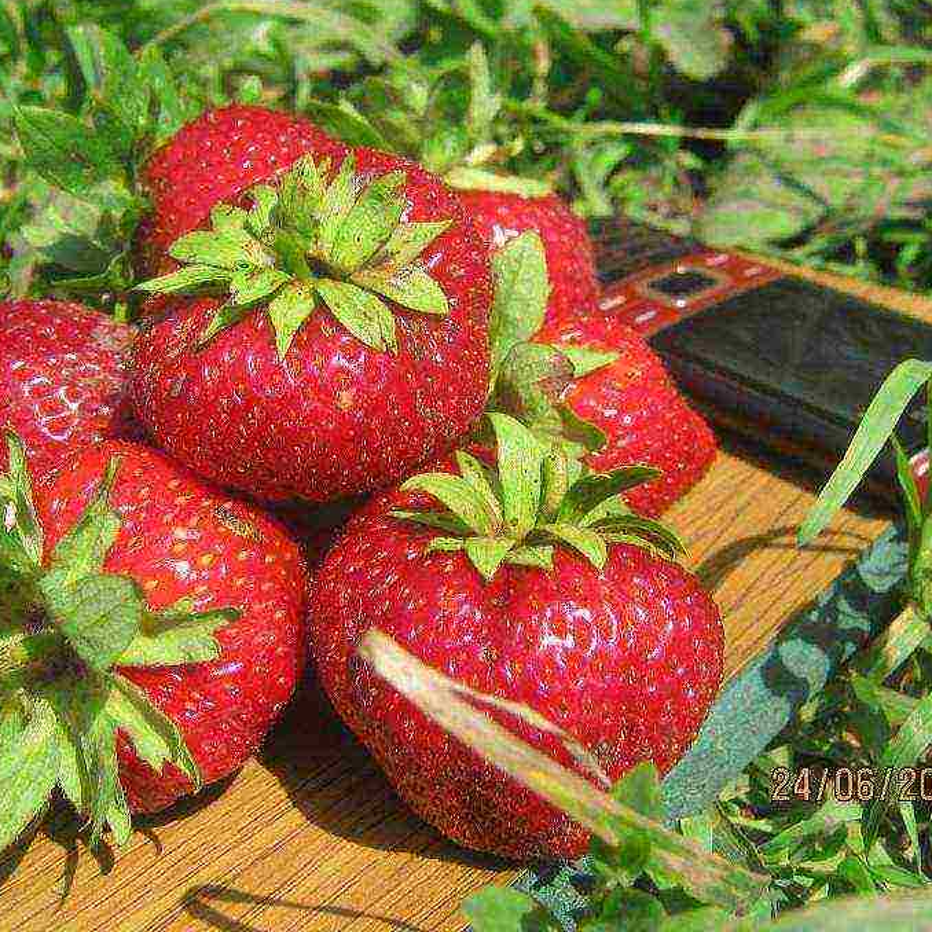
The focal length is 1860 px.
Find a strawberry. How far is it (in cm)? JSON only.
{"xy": [81, 638], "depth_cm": 19.7}
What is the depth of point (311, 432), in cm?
21.8
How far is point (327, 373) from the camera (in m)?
0.216
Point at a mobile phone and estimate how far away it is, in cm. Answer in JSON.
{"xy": [785, 349], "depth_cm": 30.5}
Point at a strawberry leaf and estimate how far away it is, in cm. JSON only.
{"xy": [8, 781], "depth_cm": 20.1}
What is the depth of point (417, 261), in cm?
22.8
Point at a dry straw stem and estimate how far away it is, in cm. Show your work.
Location: (554, 774)
Edge pixels: (358, 645), (751, 905)
Size in the image = √((751 - 358)² + (905 - 645)²) = 471 px
True size ≈ 4.6 cm
Distance = focal length · true size / size in the image = 1860 · 4.6 / 471 = 18.2 cm
